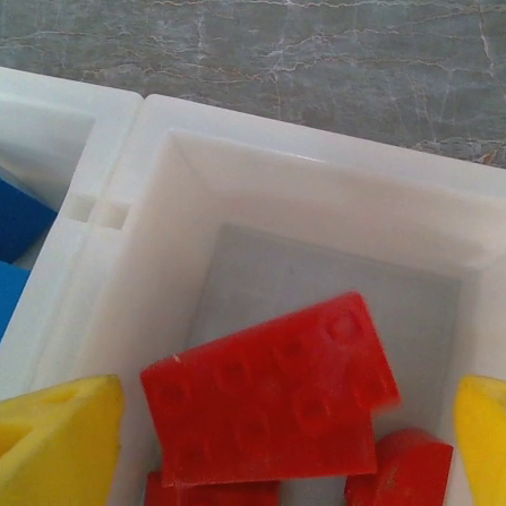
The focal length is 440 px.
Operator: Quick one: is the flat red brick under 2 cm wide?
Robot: no
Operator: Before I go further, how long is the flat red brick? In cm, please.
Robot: From one end to the other, the flat red brick is roughly 6.2 cm.
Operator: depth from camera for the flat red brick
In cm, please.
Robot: Looking through the camera, the flat red brick is about 11.0 cm away.
